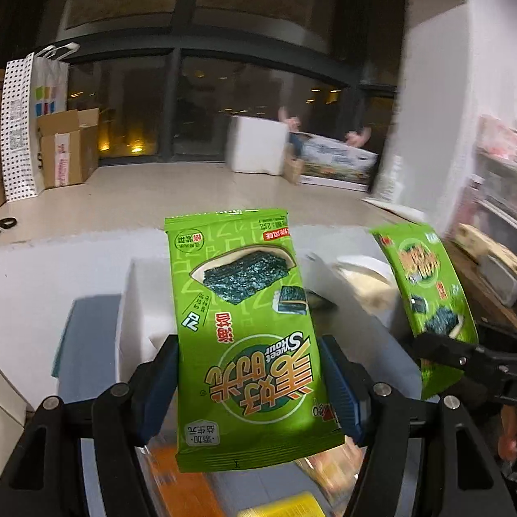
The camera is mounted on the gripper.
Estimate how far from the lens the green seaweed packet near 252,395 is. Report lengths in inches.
3.9 in

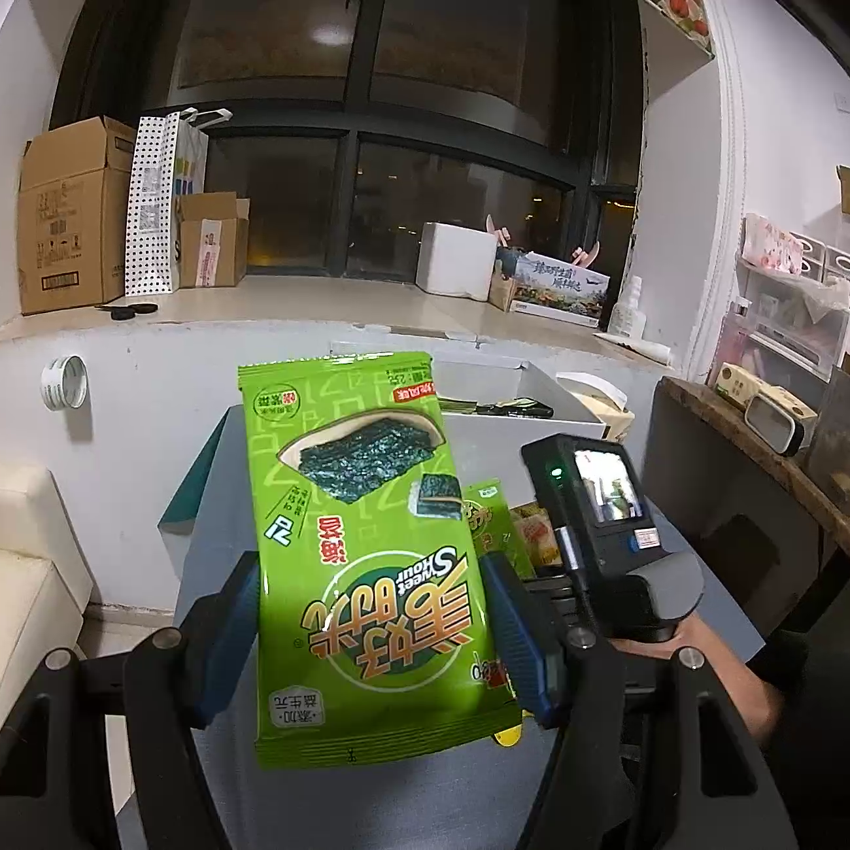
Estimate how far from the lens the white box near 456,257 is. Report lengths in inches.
34.5 in

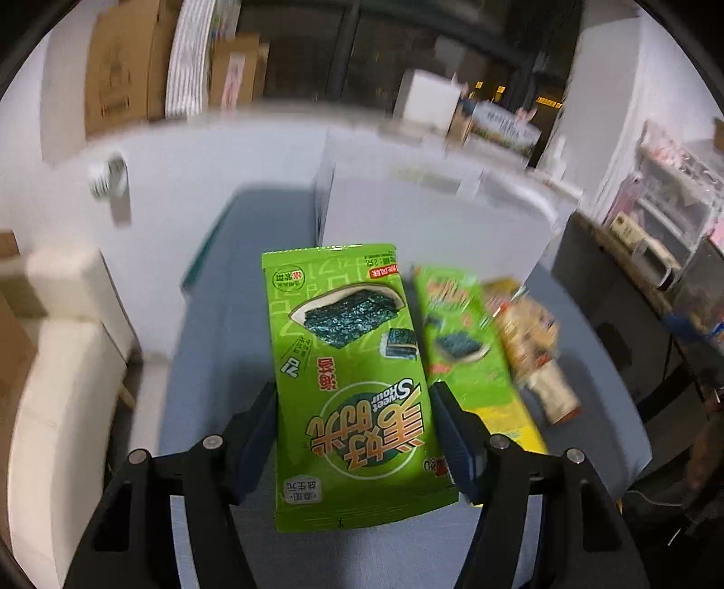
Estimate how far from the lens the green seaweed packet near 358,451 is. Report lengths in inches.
3.9 in

